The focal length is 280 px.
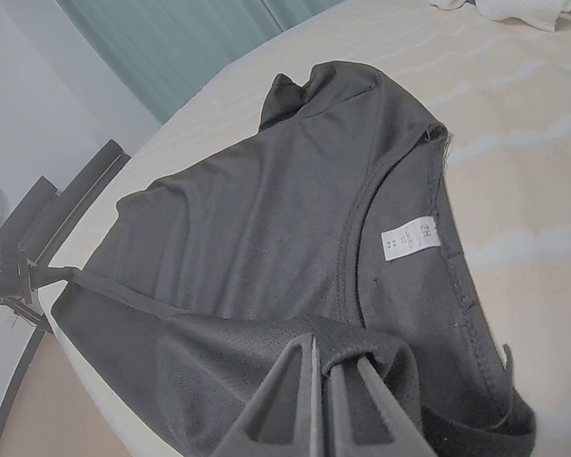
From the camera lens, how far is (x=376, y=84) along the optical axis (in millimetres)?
266

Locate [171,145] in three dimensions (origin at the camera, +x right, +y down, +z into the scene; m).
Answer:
(-0.321, -0.223, 0.733)

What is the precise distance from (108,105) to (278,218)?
2.701 metres

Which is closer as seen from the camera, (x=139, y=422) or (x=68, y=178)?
(x=139, y=422)

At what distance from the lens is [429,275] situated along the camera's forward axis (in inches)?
5.04

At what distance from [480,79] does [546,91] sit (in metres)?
0.062

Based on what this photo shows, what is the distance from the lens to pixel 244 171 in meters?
0.322

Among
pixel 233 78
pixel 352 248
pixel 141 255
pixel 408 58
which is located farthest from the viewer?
pixel 233 78

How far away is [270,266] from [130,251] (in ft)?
0.921

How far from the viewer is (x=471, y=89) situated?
0.603ft

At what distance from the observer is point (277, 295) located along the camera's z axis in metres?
0.181

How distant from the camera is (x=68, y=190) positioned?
193.4 centimetres

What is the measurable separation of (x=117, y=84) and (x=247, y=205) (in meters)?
2.743

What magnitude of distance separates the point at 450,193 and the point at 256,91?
0.540 meters

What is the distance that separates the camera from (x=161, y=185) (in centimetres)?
48.5

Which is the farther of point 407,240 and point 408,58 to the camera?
point 408,58

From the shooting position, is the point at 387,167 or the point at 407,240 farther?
the point at 387,167

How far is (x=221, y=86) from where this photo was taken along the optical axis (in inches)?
38.01

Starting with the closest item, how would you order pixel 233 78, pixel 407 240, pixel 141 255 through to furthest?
pixel 407 240, pixel 141 255, pixel 233 78

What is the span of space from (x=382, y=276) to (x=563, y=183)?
11.3 cm

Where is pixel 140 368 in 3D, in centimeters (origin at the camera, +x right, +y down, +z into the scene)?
(-11.8, 11.5, 20.6)

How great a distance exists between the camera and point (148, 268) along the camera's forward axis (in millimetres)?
312

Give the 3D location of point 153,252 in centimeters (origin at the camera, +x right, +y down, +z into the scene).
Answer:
(-16.4, 3.2, 33.4)
